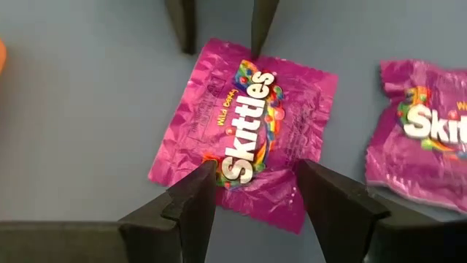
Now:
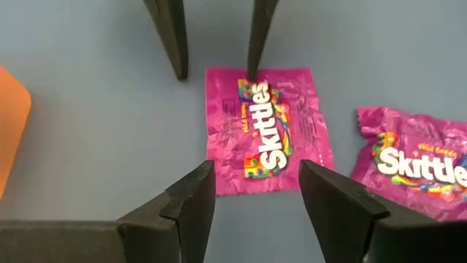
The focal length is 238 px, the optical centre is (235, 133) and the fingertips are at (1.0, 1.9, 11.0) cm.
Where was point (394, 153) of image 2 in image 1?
[426, 111]
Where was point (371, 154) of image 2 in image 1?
[396, 114]
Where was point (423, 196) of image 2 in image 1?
[460, 164]
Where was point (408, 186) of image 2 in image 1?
[442, 152]
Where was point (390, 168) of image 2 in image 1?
[419, 130]
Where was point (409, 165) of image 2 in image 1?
[444, 127]
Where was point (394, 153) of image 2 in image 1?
[425, 112]
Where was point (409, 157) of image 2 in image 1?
[445, 118]
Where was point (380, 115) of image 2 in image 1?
[409, 67]
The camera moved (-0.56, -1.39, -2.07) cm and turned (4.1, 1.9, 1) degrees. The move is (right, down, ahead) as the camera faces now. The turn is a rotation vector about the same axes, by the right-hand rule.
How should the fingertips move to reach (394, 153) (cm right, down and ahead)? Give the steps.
Match in image 1: (426, 111)
Lens distortion: small
With the camera's turn undone = (426, 111) rotated by (-4.1, -1.9, -1) degrees = (412, 125)
Parallax in y = 125 - 153 = -28 px
Pixels from centre = 125 - 133 = -8 px
Depth = (focal length * move down - pixels from centre * move ahead) / parallax = (238 * (-1.39) - (-8) * (-2.07)) / (-28) = (-330.82 - 16.56) / (-28) = -347.38 / (-28) = 12.4 cm
Right of the camera = (x - centre x) * depth / focal length = (394 - 235) * 12.4 / 238 = 8.3 cm
Down from the camera = (y - centre y) * depth / focal length = (153 - 133) * 12.4 / 238 = 1.0 cm
From the fingertips = (right, down, depth) - fingertips = (8.3, 1.0, 12.4) - (1.0, 1.9, 11.0) = (7.3, -0.9, 1.4) cm
Between the fingers? no
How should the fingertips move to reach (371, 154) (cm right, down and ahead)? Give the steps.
Match in image 1: (396, 114)
Lens distortion: small
With the camera's turn undone = (396, 114) rotated by (-4.1, -1.9, -1) degrees = (384, 129)
Parallax in y = 129 - 154 = -25 px
Pixels from centre = 129 - 133 = -4 px
Depth = (focal length * move down - pixels from centre * move ahead) / parallax = (238 * (-1.39) - (-4) * (-2.07)) / (-25) = (-330.82 - 8.28) / (-25) = -339.1 / (-25) = 13.6 cm
Right of the camera = (x - centre x) * depth / focal length = (371 - 235) * 13.6 / 238 = 7.8 cm
Down from the camera = (y - centre y) * depth / focal length = (154 - 133) * 13.6 / 238 = 1.2 cm
From the fingertips = (right, down, depth) - fingertips = (7.8, 1.2, 13.6) - (1.0, 1.9, 11.0) = (6.8, -0.7, 2.6) cm
Between the fingers? no
